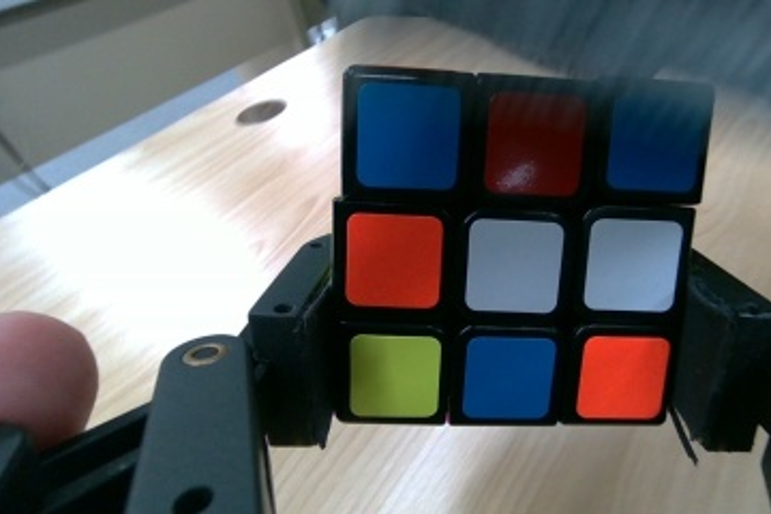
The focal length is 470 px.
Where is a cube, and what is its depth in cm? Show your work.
Pixel: (519, 247)
Edges: (468, 264), (560, 268)
Size in the image = sqrt((560 - 468)^2 + (268 - 264)^2) = 92 px
True size: about 1.6 cm
Distance = focal length * true size / size in the image = 470 * 1.6 / 92 = 8.2 cm
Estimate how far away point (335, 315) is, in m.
0.085
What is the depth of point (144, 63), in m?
1.345
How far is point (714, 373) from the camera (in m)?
0.074
